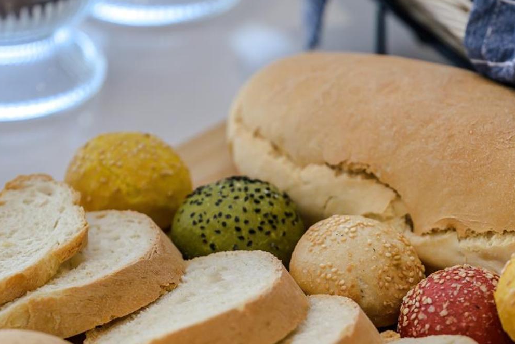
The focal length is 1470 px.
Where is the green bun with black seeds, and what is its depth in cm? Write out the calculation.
Position in the image: (237, 219)
Opposite edges: (173, 220), (302, 218)
Span in pixels = √((302 − 173)² + (220 − 218)²) = 129 px
Physical span ≈ 6.0 cm
Distance = focal length × physical span / span in pixels = 1470 × 6.0 / 129 = 68.4 cm
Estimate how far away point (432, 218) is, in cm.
68.6
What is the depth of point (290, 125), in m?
0.74
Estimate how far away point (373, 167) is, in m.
0.70
